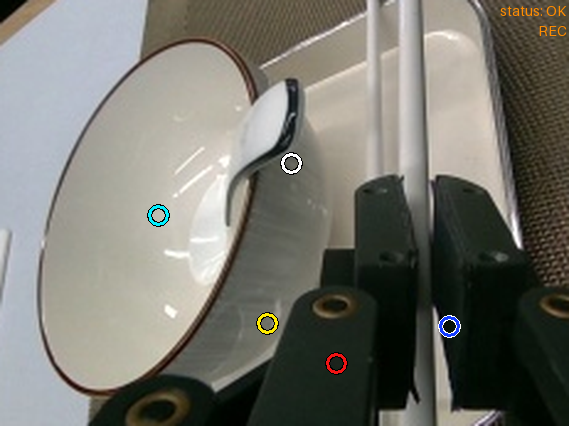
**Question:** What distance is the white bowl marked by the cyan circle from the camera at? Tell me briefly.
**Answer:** Depth: 23.3 centimetres.

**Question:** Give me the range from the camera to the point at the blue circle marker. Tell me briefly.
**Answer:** About 8.1 centimetres.

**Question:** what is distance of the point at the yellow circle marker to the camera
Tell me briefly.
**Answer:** The depth is 16.0 centimetres.

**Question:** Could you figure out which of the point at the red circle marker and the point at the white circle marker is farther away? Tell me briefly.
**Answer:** I think the point at the white circle marker.

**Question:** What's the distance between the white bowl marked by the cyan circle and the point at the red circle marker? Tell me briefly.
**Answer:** Around 18.2 centimetres.

